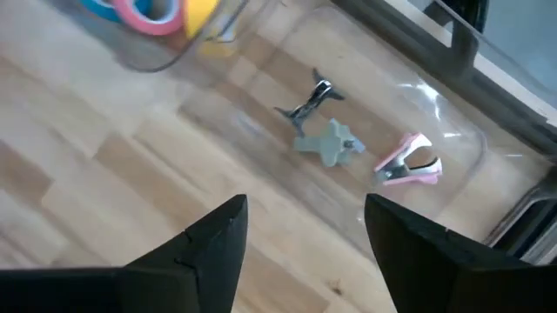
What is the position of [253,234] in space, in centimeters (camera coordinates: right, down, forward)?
(-3.0, 7.8, 29.1)

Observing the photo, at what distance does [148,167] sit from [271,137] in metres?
0.132

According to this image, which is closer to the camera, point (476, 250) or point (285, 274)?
point (476, 250)

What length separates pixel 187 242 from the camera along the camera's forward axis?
0.227 ft

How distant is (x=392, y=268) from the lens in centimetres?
8.7

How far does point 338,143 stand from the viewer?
0.271 metres

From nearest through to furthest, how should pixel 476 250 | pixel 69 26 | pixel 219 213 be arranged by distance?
pixel 476 250 < pixel 219 213 < pixel 69 26

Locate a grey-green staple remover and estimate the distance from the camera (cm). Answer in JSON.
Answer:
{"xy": [328, 143], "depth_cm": 27.9}

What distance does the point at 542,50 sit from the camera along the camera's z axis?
255mm

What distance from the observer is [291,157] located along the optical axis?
286 millimetres

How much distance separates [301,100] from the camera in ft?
0.925

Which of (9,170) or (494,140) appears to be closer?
(494,140)

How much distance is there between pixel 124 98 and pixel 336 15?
9.09 inches

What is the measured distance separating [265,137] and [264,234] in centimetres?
9.9

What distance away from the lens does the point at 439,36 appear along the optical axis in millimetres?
256

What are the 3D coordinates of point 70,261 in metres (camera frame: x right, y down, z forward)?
(-0.228, 0.111, 0.301)

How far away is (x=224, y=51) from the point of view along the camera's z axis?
0.922ft

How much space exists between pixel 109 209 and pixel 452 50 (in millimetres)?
371
